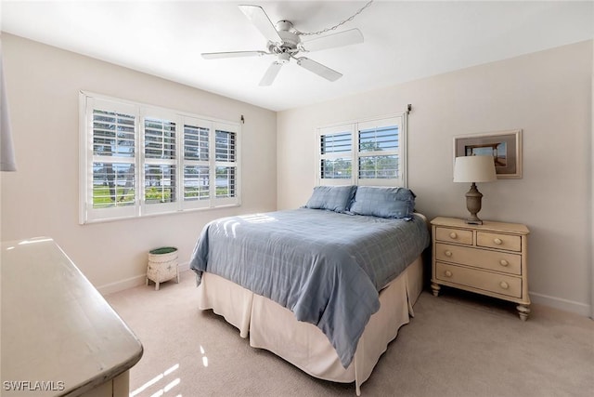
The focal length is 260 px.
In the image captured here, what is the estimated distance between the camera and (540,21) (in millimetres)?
2066

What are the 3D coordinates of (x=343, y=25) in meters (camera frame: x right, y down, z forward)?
(0.39, -1.43, 2.12)

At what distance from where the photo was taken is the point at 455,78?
2.96 m

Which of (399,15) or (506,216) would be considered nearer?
(399,15)

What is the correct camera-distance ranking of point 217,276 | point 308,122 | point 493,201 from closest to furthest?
point 217,276 < point 493,201 < point 308,122

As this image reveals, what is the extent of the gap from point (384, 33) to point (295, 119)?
2.44 metres

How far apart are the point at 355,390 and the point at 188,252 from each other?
9.12 ft

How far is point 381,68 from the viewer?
114 inches

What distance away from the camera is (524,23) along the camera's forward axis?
209 cm

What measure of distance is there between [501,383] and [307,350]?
1208mm

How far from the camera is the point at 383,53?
2562 millimetres

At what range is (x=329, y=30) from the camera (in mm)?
2166

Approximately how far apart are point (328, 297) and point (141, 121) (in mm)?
2927

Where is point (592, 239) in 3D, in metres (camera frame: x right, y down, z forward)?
(2.67, 0.37, 2.31)

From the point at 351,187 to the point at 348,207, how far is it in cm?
34

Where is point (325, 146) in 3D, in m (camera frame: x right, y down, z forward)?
(0.46, -0.84, 4.14)

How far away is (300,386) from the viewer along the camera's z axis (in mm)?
1579

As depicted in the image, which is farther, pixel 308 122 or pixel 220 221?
pixel 308 122

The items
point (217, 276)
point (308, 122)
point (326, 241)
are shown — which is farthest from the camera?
point (308, 122)

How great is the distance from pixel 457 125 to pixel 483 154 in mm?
440

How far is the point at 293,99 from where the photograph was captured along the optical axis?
4027mm

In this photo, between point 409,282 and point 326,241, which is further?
point 409,282

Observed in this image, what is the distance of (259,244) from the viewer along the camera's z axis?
1946 millimetres
